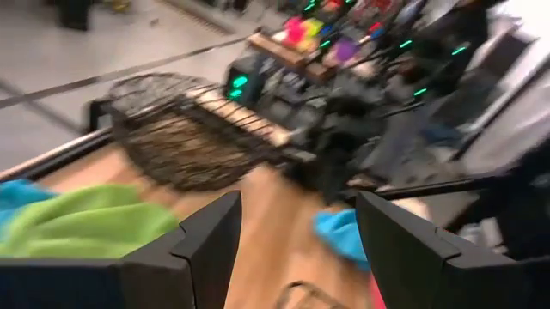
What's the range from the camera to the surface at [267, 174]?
The camera is 25.6 in from the surface at [267, 174].
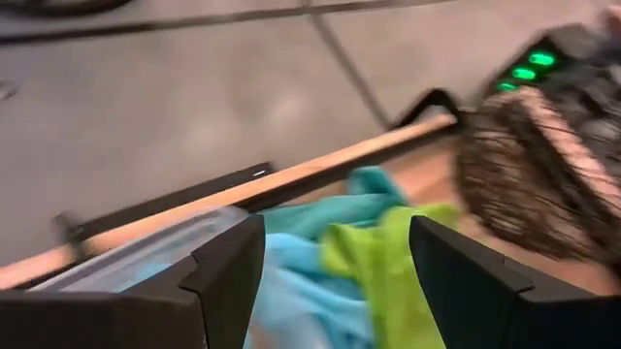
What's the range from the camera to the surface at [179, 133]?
The camera is 53.5 in from the surface at [179, 133].
